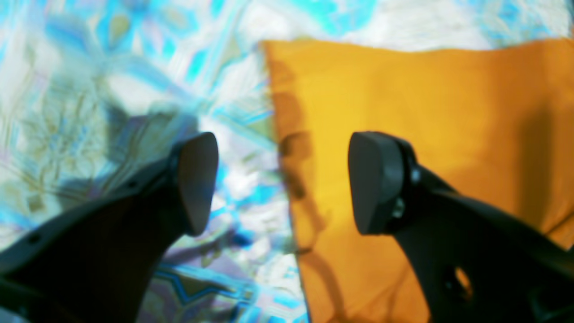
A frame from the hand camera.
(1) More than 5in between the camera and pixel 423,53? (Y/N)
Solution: Y.
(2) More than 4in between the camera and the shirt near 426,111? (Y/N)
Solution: Y.
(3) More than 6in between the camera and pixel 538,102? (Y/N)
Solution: Y.
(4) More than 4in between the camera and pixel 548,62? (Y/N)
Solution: Y.
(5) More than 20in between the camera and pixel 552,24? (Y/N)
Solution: N.
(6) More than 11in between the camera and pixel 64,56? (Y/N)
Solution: N.
